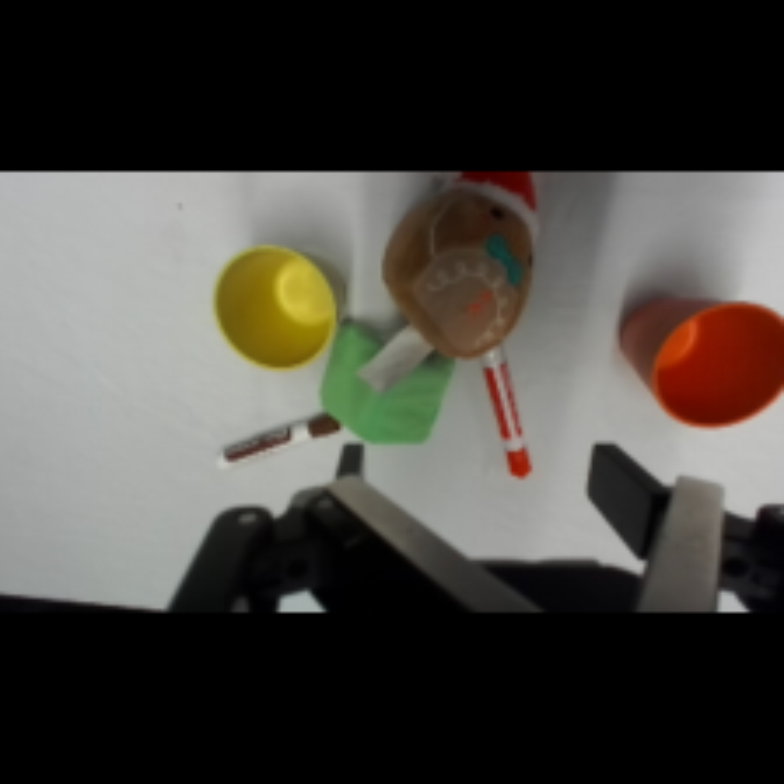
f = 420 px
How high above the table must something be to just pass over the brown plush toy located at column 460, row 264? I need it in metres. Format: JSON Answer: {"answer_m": 0.081}
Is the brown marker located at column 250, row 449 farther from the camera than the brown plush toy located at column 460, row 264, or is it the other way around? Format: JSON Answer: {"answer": "brown marker"}
